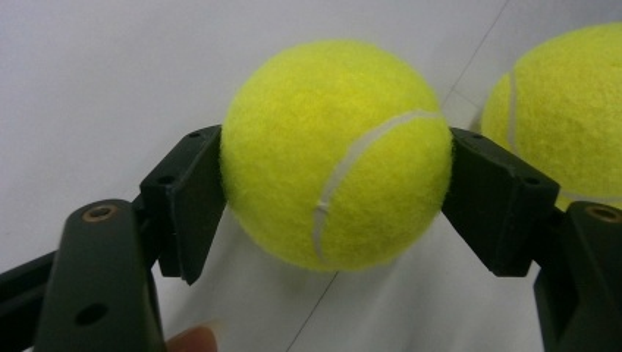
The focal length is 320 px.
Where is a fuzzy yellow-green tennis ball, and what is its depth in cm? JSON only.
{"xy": [335, 153], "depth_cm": 7.5}
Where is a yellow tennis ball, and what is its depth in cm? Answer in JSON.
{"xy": [552, 118], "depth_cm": 9.6}
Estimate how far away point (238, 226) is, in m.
0.12
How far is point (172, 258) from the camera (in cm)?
7.7
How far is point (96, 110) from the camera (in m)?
0.12
